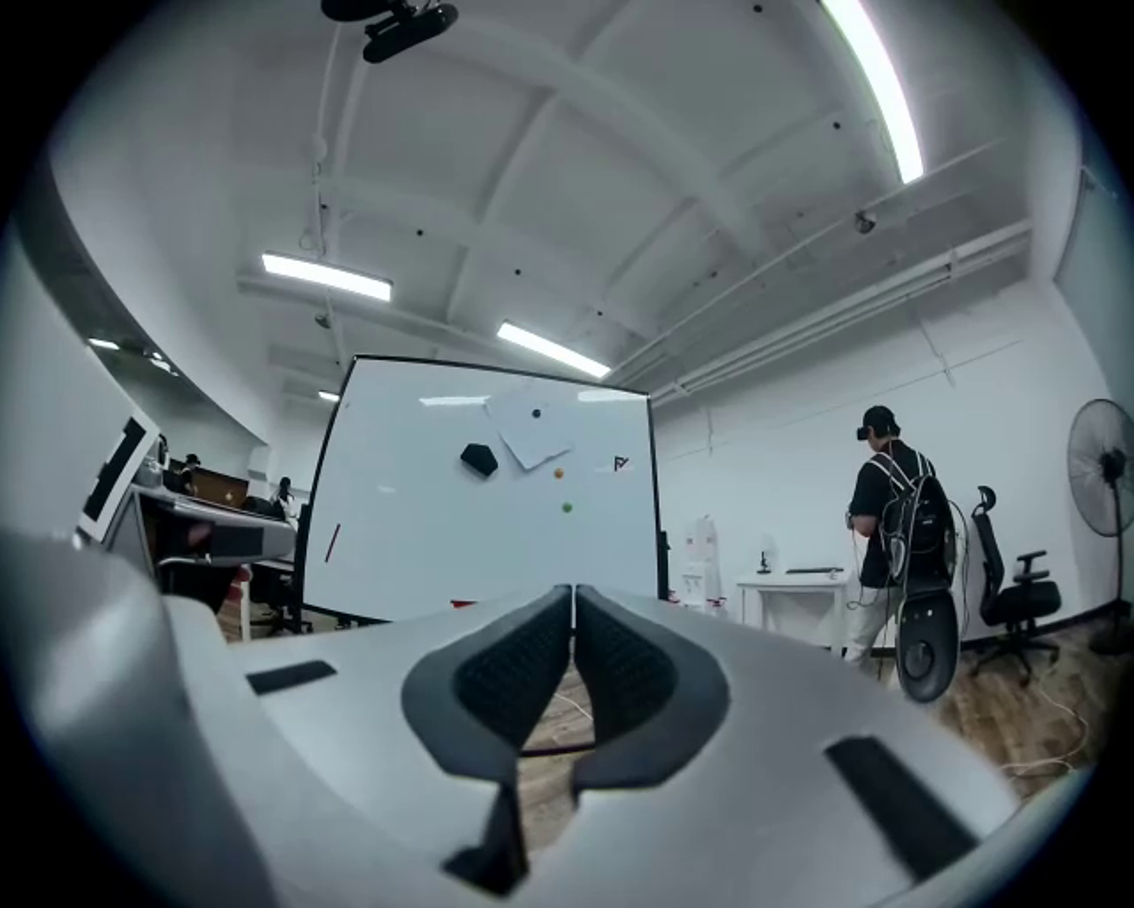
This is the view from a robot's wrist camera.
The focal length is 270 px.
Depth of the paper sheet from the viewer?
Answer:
It's 92.9 cm away.
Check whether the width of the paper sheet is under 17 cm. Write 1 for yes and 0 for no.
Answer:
0
